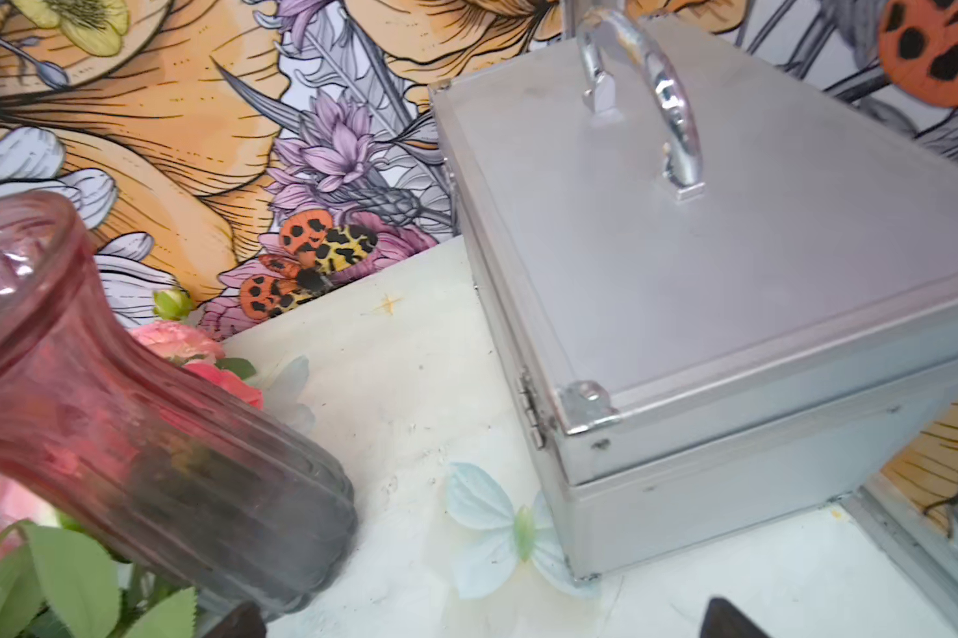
**Question:** sideways offset the silver case at (745, 286) vs gripper
Roughly is fine. Tell me briefly.
**Answer:** Looks like 8 centimetres to the right.

**Question:** What's the z-distance of the silver case at (745, 286) from the camera? Roughly is fine. Tell me briefly.
**Answer:** About 14 centimetres.

**Question:** Tell me the up/down offset of the silver case at (745, 286) relative to the end effector's line of sight in the wrist image. Roughly is fine. Tell me briefly.
**Answer:** It's 5 centimetres up.

